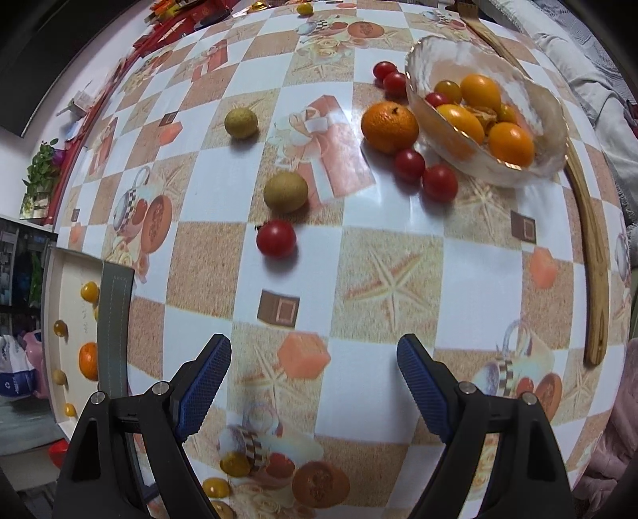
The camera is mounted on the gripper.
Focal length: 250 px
Check whether the camera can see a red tomato.
Yes.
